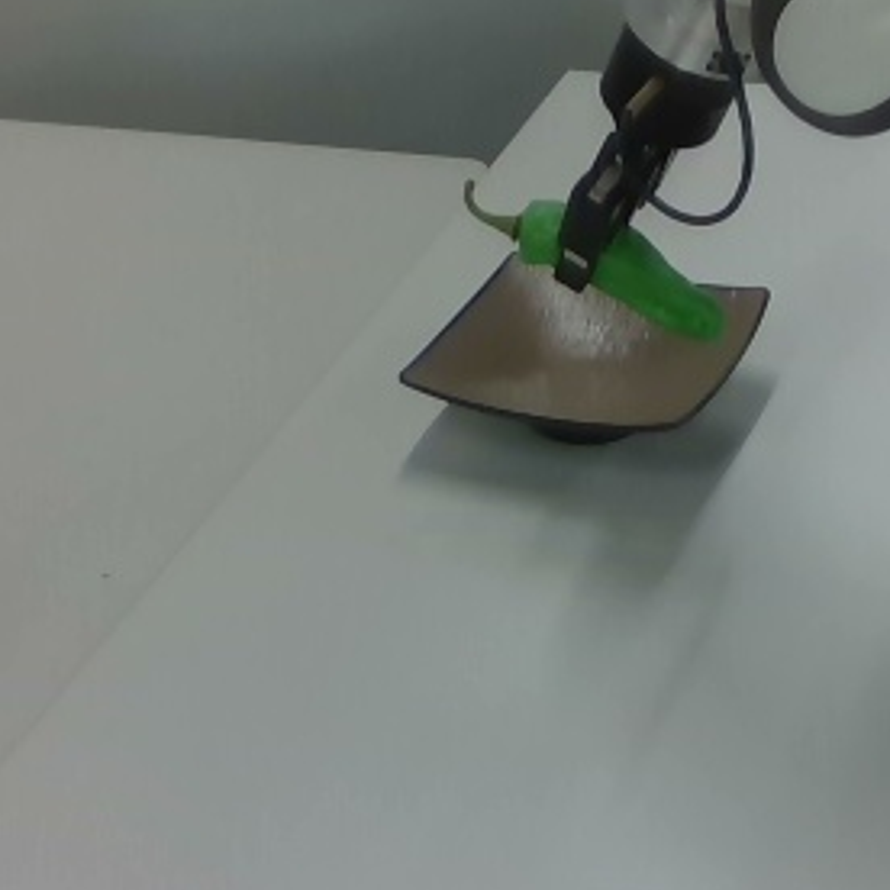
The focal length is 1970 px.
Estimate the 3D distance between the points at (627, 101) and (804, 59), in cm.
18.7
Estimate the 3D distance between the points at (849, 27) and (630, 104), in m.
0.208
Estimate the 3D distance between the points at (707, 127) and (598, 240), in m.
0.091
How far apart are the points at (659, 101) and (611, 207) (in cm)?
6.5
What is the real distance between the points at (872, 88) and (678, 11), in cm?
15.8
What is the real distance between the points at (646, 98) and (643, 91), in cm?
0.4
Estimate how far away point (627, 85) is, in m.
1.114
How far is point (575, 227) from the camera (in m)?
1.176
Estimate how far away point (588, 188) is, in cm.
113.1
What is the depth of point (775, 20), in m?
0.952
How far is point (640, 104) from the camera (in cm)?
111.4
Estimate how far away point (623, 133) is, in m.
1.130
